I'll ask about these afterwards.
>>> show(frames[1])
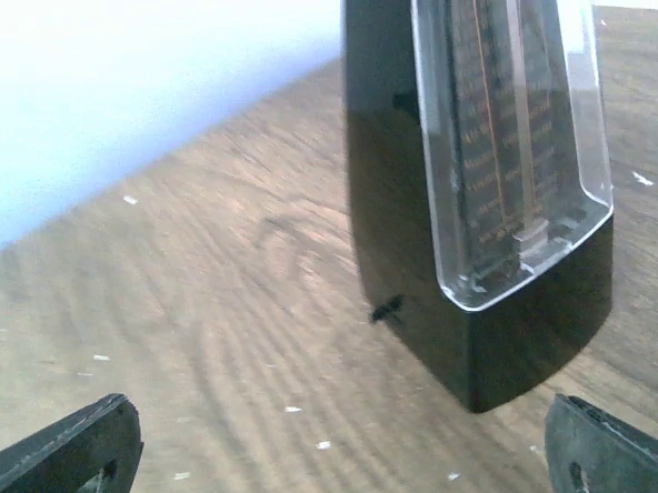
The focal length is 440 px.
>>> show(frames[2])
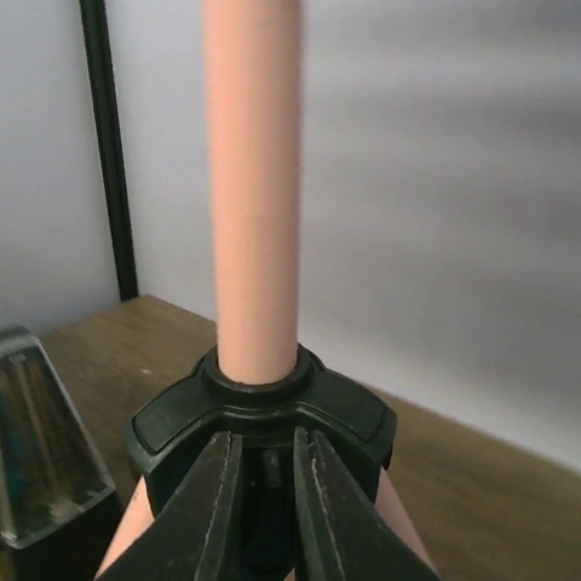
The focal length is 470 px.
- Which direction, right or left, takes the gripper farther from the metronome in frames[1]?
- left
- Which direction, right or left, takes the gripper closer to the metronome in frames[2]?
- left
